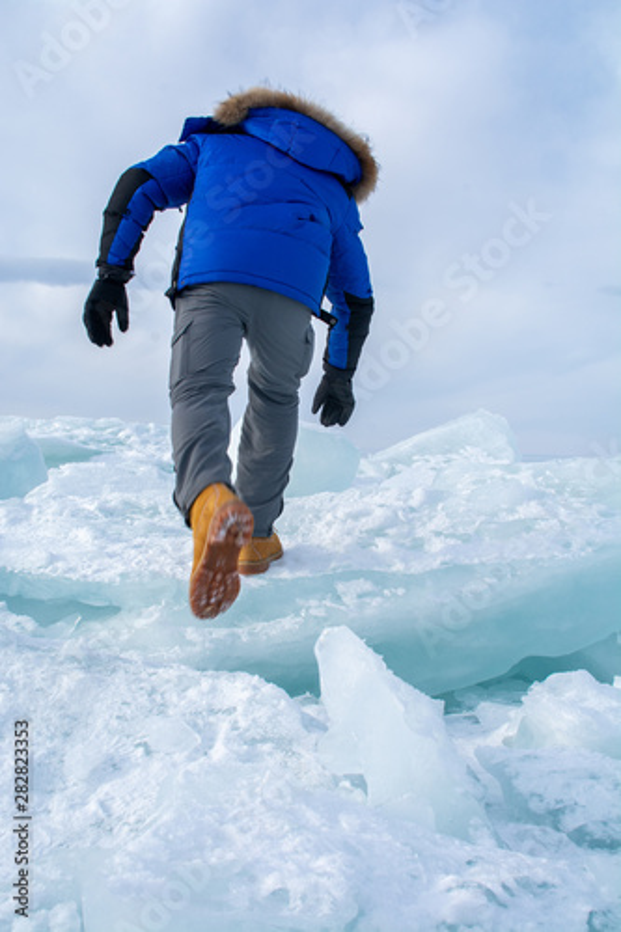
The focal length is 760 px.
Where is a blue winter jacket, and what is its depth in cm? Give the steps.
Pixel: (258, 207)
Edge pixels: (142, 163), (362, 248)
Span in the image = √((362 − 142)² + (248 − 163)²) = 236 px
True span ≈ 67.1 cm
Distance = focal length × true span / span in the image = 760 × 67.1 / 236 = 216.1 cm
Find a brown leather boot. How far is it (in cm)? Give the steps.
Pixel: (217, 548)
Edge pixels: (209, 617), (222, 483)
Span in the image = √((222 − 209)² + (617 − 483)²) = 135 px
True span ≈ 28.7 cm
Distance = focal length × true span / span in the image = 760 × 28.7 / 135 = 161.6 cm
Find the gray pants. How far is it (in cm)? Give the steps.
Pixel: (215, 386)
Edge pixels: (239, 286), (254, 534)
Span in the image = √((254 − 239)² + (534 − 286)²) = 248 px
True span ≈ 67.9 cm
Distance = focal length × true span / span in the image = 760 × 67.9 / 248 = 208.1 cm
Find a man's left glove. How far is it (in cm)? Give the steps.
Pixel: (105, 310)
Edge pixels: (97, 345), (112, 278)
Span in the image = √((112 − 97)² + (345 − 278)²) = 69 px
True span ≈ 20.1 cm
Distance = focal length × true span / span in the image = 760 × 20.1 / 69 = 221.4 cm
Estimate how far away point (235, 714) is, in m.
1.51
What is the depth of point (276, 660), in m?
1.94
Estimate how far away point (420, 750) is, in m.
1.32
